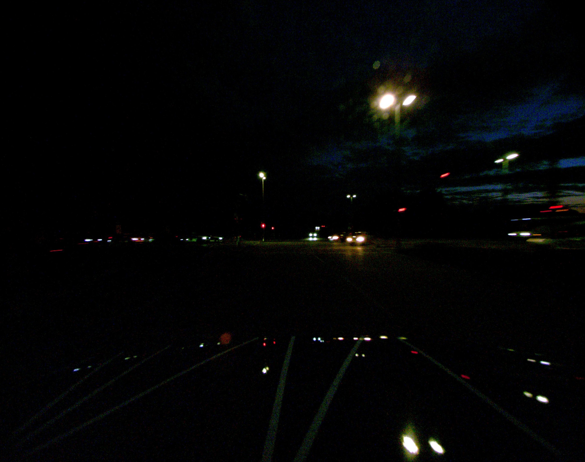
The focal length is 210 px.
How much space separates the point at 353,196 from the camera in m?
50.6

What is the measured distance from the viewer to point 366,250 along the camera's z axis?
1660 cm

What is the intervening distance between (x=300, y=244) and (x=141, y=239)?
20984 millimetres

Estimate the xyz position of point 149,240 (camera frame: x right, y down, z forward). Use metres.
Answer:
(-20.92, 1.01, 29.85)

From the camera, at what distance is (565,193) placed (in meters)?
16.1

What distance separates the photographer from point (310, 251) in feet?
53.4

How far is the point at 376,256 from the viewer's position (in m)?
12.9

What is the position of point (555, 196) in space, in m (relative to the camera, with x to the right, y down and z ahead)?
(20.98, -2.92, 16.48)

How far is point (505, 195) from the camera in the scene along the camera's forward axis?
2813cm

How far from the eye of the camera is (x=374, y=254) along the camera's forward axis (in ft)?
44.8

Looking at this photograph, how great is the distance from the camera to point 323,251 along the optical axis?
16.2 meters

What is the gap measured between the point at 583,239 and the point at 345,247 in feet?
44.8

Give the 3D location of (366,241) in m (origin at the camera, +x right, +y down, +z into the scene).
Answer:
(7.89, 0.91, 22.26)

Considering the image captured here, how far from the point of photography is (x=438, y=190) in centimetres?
5224

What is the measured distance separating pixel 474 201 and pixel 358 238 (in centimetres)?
2526
